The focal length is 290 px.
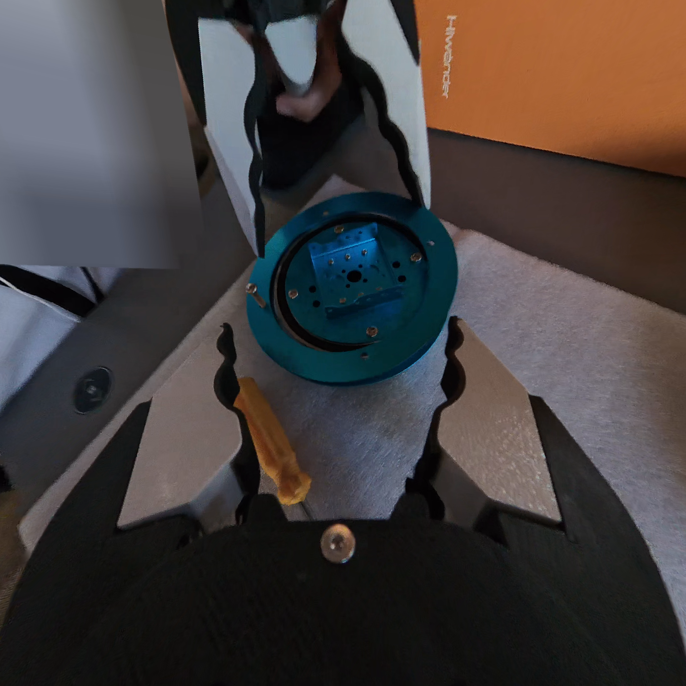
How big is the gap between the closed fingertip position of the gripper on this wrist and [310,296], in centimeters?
2.4

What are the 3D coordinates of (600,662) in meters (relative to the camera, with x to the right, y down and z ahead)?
(0.034, 0.043, 0.038)

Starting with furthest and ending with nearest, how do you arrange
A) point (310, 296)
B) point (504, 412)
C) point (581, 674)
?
1. point (310, 296)
2. point (504, 412)
3. point (581, 674)

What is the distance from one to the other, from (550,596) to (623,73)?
22.4 centimetres

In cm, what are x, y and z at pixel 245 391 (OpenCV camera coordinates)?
(-5.2, 2.6, 15.3)

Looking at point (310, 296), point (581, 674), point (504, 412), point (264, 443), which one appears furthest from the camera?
point (310, 296)

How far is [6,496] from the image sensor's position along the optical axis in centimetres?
105.9

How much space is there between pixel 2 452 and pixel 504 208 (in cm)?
38.6

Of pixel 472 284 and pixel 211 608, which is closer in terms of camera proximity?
pixel 211 608

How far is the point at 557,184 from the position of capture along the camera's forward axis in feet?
0.594

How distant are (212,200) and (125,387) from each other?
173 millimetres

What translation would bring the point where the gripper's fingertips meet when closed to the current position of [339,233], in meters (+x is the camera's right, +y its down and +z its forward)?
(-0.001, -0.054, 0.024)

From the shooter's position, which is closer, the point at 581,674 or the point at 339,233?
the point at 581,674

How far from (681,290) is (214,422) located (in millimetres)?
217

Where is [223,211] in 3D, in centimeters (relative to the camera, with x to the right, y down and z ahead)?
(-10.4, -11.4, 24.9)

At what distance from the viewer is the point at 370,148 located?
23.4 cm

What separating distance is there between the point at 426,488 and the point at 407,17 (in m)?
0.219

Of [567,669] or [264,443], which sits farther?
[264,443]

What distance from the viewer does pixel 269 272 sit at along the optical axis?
173 millimetres

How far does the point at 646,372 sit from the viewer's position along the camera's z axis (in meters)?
0.131

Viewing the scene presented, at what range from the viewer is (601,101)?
15.5 cm

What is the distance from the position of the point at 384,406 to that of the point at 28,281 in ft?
0.887

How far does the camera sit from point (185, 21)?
0.130 metres

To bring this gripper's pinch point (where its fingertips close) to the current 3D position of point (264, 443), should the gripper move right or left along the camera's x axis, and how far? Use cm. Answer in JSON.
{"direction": "left", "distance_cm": 3.7}

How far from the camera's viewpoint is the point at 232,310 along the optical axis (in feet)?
0.662

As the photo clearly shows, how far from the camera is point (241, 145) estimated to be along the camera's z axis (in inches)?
5.62

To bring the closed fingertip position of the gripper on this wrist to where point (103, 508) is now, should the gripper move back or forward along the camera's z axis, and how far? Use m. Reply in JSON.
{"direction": "back", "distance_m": 0.094}
